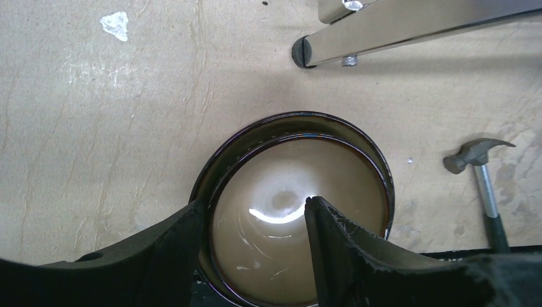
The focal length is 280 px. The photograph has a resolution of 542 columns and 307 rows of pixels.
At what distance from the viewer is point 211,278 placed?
6.12 inches

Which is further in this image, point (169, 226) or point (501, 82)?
point (501, 82)

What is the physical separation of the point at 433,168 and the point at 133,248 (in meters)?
0.263

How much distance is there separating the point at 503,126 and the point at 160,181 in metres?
0.322

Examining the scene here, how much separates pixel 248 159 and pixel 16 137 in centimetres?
15.6

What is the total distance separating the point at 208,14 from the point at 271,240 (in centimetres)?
15.5

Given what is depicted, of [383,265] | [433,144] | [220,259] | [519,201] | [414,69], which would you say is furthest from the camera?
[519,201]

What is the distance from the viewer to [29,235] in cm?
18.9

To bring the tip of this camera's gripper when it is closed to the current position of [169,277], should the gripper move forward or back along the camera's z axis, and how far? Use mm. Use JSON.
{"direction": "back", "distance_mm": 52}

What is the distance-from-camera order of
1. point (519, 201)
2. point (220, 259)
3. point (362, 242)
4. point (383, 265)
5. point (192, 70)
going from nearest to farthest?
point (383, 265) → point (362, 242) → point (220, 259) → point (192, 70) → point (519, 201)

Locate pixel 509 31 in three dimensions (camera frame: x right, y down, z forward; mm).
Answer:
(211, -113, 245)

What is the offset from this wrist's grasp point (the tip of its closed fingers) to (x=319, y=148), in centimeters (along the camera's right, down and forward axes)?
(3.4, -2.9, 1.2)

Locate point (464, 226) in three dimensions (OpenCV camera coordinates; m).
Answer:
(0.200, 0.074, 0.286)

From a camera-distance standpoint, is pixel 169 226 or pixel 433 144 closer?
pixel 169 226

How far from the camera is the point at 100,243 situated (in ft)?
0.661

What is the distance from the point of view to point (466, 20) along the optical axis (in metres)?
0.080

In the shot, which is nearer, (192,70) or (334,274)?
(334,274)

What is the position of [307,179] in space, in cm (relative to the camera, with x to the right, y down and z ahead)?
(2.0, 1.4, 17.0)

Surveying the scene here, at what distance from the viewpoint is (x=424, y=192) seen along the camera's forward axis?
26.3 centimetres

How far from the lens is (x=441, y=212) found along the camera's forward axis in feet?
0.900

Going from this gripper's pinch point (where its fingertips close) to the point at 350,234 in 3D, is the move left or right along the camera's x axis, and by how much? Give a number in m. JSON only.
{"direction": "right", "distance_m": 0.034}

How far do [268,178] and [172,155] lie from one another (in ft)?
0.262

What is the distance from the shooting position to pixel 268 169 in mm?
163

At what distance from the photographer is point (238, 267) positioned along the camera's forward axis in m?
0.162

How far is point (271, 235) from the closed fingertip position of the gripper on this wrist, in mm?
35

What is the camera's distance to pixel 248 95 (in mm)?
203

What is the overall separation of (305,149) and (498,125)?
23.0 centimetres
